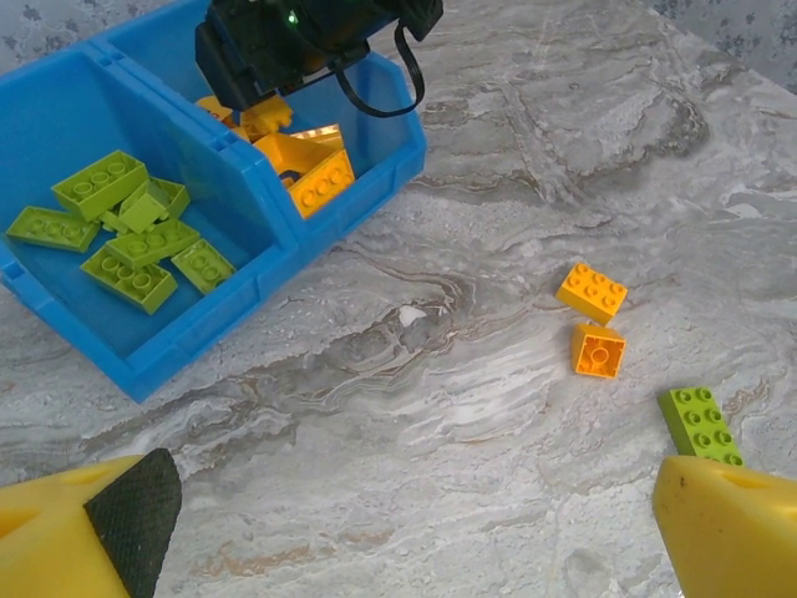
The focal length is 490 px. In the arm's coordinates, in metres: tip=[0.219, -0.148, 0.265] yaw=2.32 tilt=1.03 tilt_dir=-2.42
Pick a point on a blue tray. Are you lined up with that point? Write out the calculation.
Blue tray: at (120, 90)
Going straight down, the gripper lands at: (390, 578)
Offset right in the image ≈ -0.218 m
Offset up in the image ≈ 0.319 m
Image right, in the arm's axes = (cos(yaw), sin(yaw)) = (cos(2.32), sin(2.32)) = (-0.681, 0.732)
Image up, in the arm's axes = (-sin(yaw), cos(yaw)) = (-0.732, -0.681)
Move = offset right × image right + offset up × image up = -0.218 × (-0.681, 0.732) + 0.319 × (-0.732, -0.681) = (-0.085, -0.377) m
New position = tip + move = (0.219, -0.148) + (-0.085, -0.377) = (0.134, -0.525) m
Distance to move = √((-0.085)² + (-0.377)²) = 0.386 m
Lined up (within 0.02 m)? 0.386 ≥ 0.02, so no
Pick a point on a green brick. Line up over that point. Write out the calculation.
Green brick: at (699, 429)
Going straight down, the gripper lands at: (390, 578)
Offset right in the image ≈ 0.218 m
Offset up in the image ≈ 0.094 m
Image right, in the arm's axes = (cos(yaw), sin(yaw)) = (cos(2.32), sin(2.32)) = (-0.681, 0.732)
Image up, in the arm's axes = (-sin(yaw), cos(yaw)) = (-0.732, -0.681)
Move = offset right × image right + offset up × image up = 0.218 × (-0.681, 0.732) + 0.094 × (-0.732, -0.681) = (-0.217, 0.096) m
New position = tip + move = (0.219, -0.148) + (-0.217, 0.096) = (0.002, -0.052) m
Distance to move = √((-0.217)² + 0.096²) = 0.237 m
Lined up already (within 0.02 m)? 0.237 ≥ 0.02, so no
